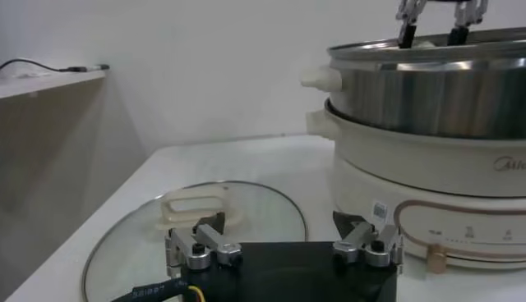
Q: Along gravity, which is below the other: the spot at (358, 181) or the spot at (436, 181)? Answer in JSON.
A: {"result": "spot at (358, 181)"}
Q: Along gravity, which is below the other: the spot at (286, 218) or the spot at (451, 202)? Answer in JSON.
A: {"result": "spot at (286, 218)"}
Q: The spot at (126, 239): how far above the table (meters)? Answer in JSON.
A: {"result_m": 0.000}
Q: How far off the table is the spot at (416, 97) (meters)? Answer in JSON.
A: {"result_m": 0.181}
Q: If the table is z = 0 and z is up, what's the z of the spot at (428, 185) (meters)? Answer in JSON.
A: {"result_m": 0.095}
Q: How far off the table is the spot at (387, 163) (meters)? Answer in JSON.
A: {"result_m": 0.110}
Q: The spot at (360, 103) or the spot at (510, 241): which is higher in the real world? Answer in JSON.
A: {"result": "spot at (360, 103)"}
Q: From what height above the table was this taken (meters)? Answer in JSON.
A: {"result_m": 0.241}
